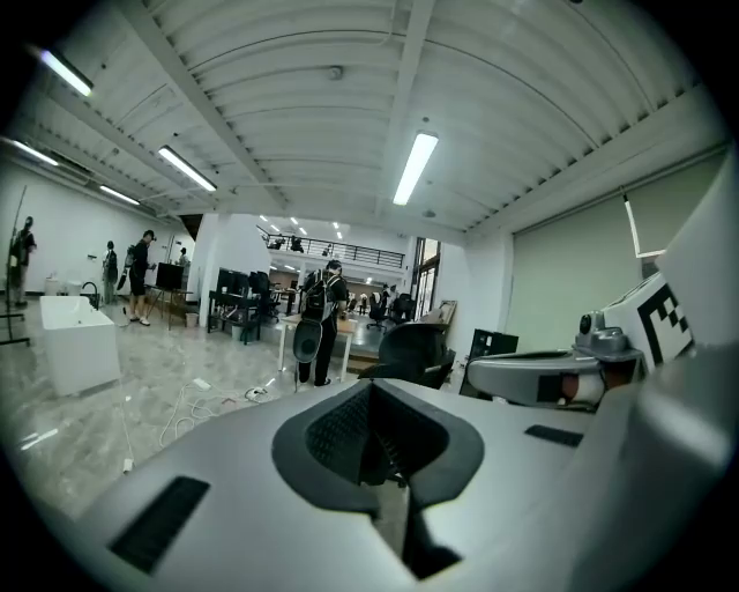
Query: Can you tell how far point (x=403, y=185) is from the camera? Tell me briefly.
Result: From the viewpoint of this photo, point (x=403, y=185) is 1825mm away.
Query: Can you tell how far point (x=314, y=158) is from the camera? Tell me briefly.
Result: From the viewpoint of this photo, point (x=314, y=158) is 1902mm away.
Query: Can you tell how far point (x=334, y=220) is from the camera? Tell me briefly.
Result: From the viewpoint of this photo, point (x=334, y=220) is 3227mm away.
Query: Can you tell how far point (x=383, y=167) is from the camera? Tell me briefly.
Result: From the viewpoint of this photo, point (x=383, y=167) is 1816mm away.
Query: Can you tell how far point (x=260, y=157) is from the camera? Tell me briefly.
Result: From the viewpoint of this photo, point (x=260, y=157) is 1826mm away.
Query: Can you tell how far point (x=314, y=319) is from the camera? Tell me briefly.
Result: From the viewpoint of this photo, point (x=314, y=319) is 1837mm away.
